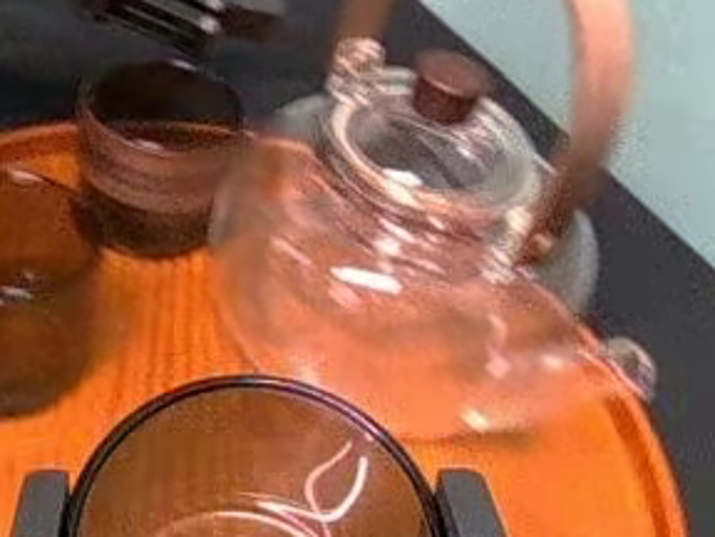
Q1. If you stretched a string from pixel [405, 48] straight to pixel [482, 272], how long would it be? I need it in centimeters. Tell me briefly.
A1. A string stretched from pixel [405, 48] to pixel [482, 272] would measure 31.9 cm.

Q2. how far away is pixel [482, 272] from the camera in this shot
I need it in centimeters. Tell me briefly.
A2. Relative to the camera, pixel [482, 272] sits at a depth of 33.0 cm.

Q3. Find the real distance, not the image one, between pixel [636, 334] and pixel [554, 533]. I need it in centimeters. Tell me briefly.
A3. The distance separating pixel [636, 334] and pixel [554, 533] is roughly 13.2 cm.

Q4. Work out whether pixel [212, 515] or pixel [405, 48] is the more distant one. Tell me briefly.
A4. Between pixel [212, 515] and pixel [405, 48], the more distant from the lens is pixel [405, 48].

